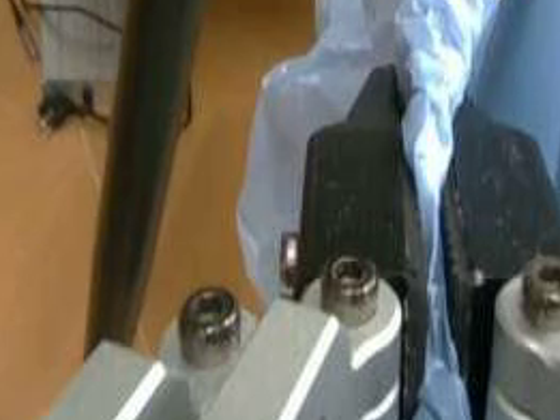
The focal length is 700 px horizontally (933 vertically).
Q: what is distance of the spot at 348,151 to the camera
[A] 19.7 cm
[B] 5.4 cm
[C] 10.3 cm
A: C
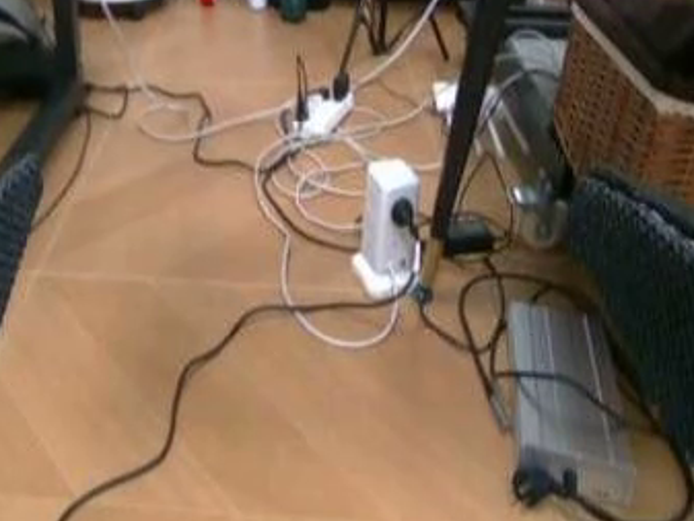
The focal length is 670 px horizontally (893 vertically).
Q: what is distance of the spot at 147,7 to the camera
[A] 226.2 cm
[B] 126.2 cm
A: A
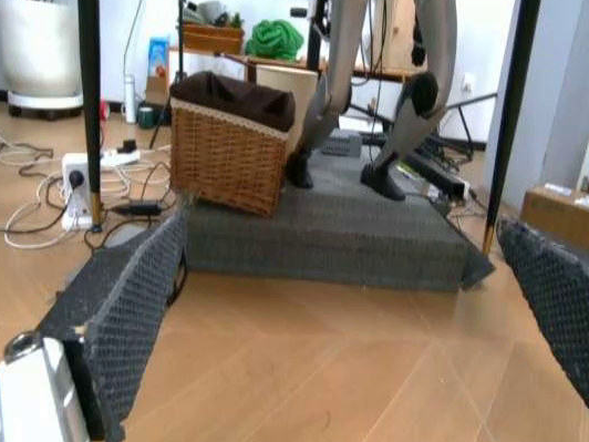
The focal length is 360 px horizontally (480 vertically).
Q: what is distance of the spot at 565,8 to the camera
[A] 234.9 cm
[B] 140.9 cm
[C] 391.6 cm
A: B
